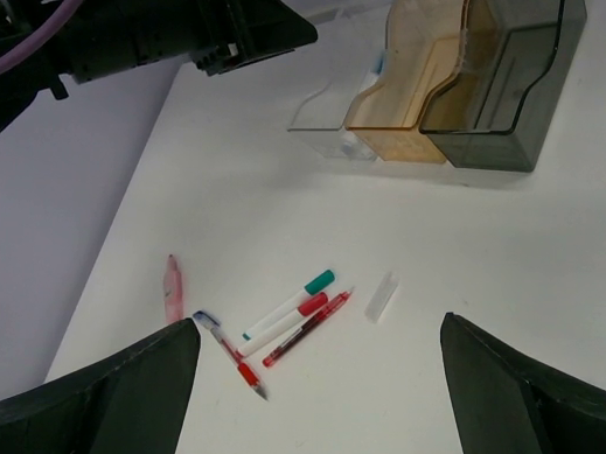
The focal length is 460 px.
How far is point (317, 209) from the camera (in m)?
0.50
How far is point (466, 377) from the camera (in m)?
0.12
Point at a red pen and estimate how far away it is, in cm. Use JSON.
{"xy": [339, 301], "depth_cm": 43.4}
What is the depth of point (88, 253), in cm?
80.2
